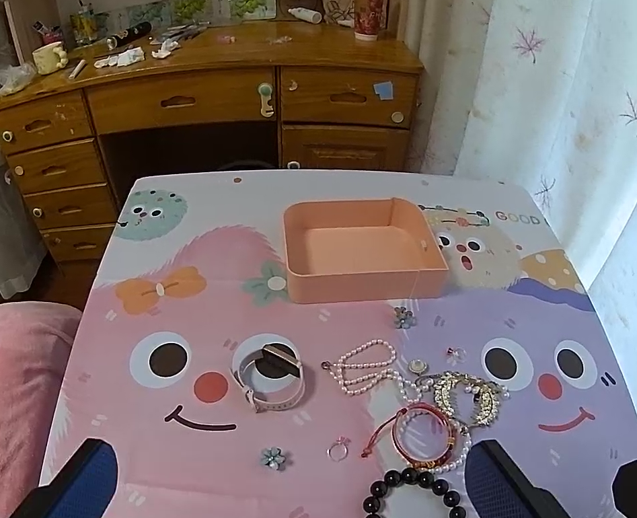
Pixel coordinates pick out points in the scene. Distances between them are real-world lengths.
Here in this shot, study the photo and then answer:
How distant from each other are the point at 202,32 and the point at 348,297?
105.7cm

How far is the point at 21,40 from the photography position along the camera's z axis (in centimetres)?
93.8

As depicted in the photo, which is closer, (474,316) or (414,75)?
(474,316)

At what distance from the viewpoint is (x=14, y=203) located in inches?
44.02

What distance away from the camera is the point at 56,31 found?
3.467ft

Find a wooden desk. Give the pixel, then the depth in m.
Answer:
(208,93), 0.939 m

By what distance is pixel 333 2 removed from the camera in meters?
1.143

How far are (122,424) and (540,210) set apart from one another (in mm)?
683

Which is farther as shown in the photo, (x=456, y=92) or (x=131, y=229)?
(x=456, y=92)

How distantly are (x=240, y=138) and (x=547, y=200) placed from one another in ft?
3.723

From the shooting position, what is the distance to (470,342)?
1.433ft

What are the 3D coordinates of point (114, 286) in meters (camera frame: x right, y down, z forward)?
(-0.253, 0.028, 0.471)

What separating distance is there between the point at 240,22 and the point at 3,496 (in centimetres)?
141.6

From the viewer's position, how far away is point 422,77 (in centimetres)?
98.2

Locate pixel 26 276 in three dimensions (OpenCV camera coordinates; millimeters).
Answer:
(-1037, 21, 1222)

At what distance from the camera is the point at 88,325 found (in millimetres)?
428

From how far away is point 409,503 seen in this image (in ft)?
1.017

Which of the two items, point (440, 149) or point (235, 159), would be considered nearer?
point (440, 149)
